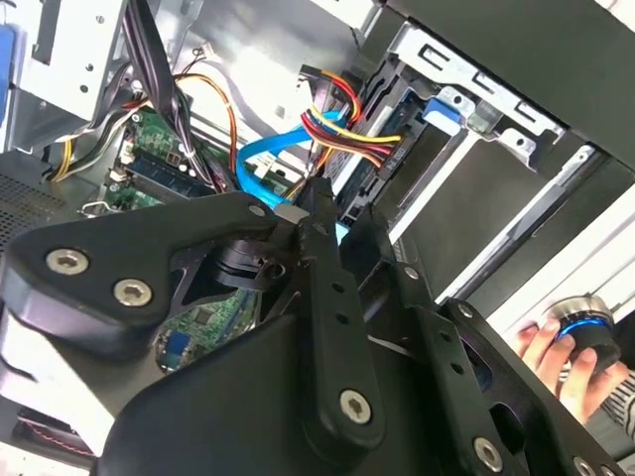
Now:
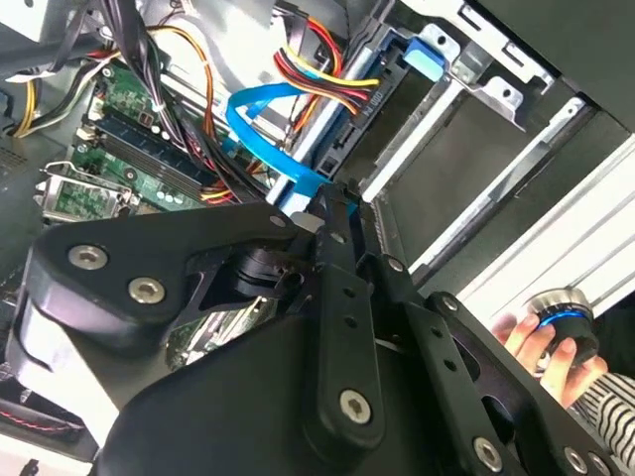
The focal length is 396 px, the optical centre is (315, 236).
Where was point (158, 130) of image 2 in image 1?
[185, 168]
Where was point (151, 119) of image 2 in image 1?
[178, 158]
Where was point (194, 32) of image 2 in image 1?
[216, 76]
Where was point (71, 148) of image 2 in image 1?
[104, 187]
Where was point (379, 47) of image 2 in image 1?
[398, 102]
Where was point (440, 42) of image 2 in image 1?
[456, 101]
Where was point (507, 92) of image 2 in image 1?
[521, 141]
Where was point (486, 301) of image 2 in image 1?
[506, 311]
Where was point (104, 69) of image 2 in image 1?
[133, 115]
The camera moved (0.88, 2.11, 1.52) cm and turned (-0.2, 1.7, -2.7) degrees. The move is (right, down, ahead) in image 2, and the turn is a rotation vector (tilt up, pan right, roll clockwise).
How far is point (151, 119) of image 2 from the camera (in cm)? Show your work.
Same point in image 1: (178, 158)
Lens distortion: small
Corrected for the turn = (178, 158) rotated by (0.2, -1.7, 2.7) degrees = (169, 149)
Parallax in y = 149 - 119 = 30 px
Pixels from centre = 149 - 236 = -87 px
Depth = (focal length * move down - pixels from centre * move ahead) / parallax = (396 * 2.11 - (-87) * 1.52) / 30 = (835.56 - (-132.24)) / 30 = 967.8 / 30 = 32.3 cm
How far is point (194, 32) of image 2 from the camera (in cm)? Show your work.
Same point in image 1: (216, 76)
Lens distortion: small
Corrected for the turn = (216, 76) rotated by (0.2, -1.7, 2.7) degrees = (211, 68)
Parallax in y = 68 - 32 = 36 px
Pixels from centre = 68 - 236 = -168 px
Depth = (focal length * move down - pixels from centre * move ahead) / parallax = (396 * 2.11 - (-168) * 1.52) / 36 = (835.56 - (-255.36)) / 36 = 1090.92 / 36 = 30.3 cm
